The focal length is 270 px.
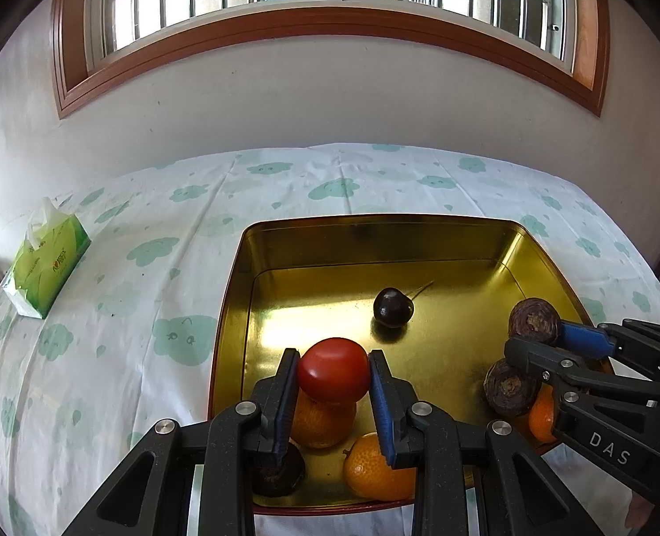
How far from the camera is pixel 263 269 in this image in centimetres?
21.9

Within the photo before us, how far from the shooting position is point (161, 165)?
1.416ft

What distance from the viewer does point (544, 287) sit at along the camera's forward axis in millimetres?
173

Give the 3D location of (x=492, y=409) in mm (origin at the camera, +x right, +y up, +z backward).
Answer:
(106, -90, -136)

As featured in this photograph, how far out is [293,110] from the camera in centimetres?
50.2

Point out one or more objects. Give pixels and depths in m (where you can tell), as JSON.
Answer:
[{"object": "green tissue pack", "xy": [48, 263]}, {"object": "gold tin", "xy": [375, 235], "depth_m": 0.208}, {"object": "red tomato", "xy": [333, 370], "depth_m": 0.098}, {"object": "small dark fruit", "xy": [282, 473], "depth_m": 0.098}, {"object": "dark cherry", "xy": [393, 307], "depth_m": 0.173}]

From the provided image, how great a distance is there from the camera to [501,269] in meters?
0.226

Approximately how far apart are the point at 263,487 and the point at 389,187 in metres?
0.337

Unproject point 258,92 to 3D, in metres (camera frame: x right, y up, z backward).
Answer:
(-0.149, 0.371, -0.471)

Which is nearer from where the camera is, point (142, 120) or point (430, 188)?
point (430, 188)

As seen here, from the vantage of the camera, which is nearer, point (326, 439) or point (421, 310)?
point (326, 439)

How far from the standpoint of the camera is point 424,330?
0.183 m

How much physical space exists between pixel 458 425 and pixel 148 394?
18.6 cm

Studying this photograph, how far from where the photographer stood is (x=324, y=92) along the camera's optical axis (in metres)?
0.478

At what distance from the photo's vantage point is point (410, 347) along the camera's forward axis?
0.173 m

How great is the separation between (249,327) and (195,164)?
372 millimetres

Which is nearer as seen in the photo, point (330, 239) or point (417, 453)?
point (417, 453)

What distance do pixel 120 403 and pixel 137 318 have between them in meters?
0.076
